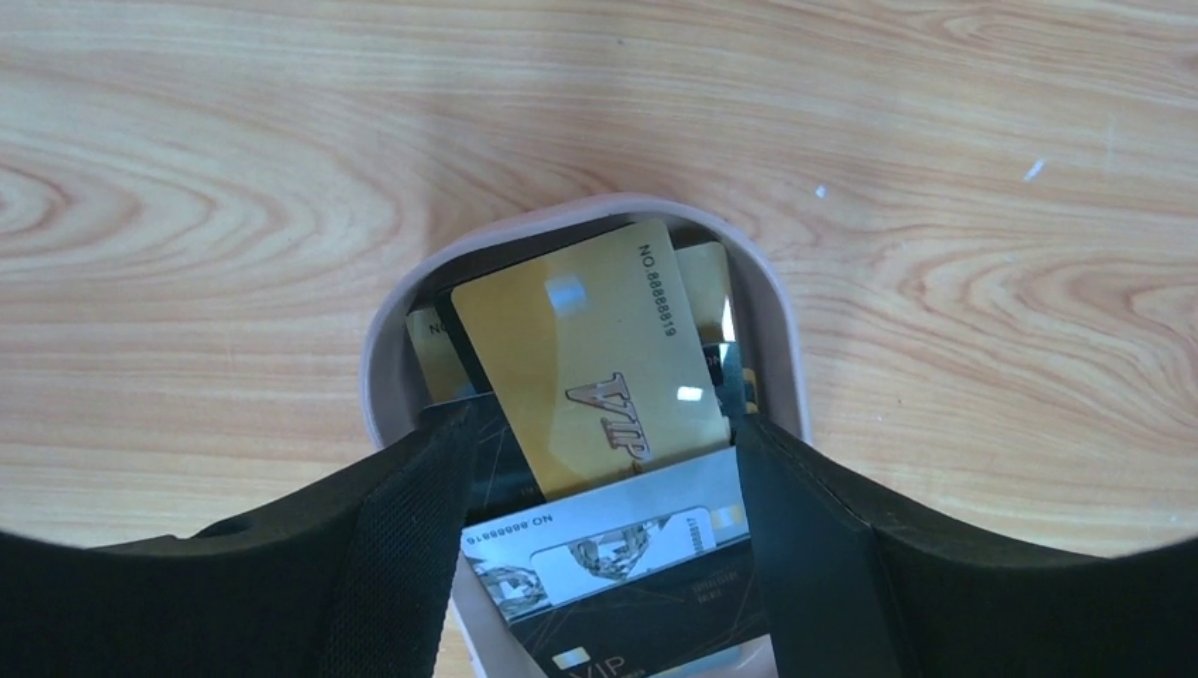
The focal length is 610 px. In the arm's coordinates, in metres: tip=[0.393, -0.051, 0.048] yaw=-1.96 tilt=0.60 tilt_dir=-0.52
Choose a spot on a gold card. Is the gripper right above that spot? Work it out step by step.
Gold card: at (575, 318)
Spot straight below the gripper: (603, 402)
Gap right in the picture ≈ -0.008 m
Gap up in the picture ≈ 0.023 m
Picture right, in the arm's axes = (cos(yaw), sin(yaw)) = (cos(-1.96), sin(-1.96)) = (-0.379, -0.925)
Picture up, in the arm's axes = (-sin(yaw), cos(yaw)) = (0.925, -0.379)
Move = gap right * picture right + gap up * picture up = -0.008 * (-0.379, -0.925) + 0.023 * (0.925, -0.379) = (0.024, -0.001) m
Goal = tip + move = (0.393, -0.051) + (0.024, -0.001) = (0.417, -0.052) m
Distance to move = sqrt(0.024^2 + (-0.001)^2) = 0.024 m
Lined up (within 0.02 m)? 0.024 >= 0.02, so no
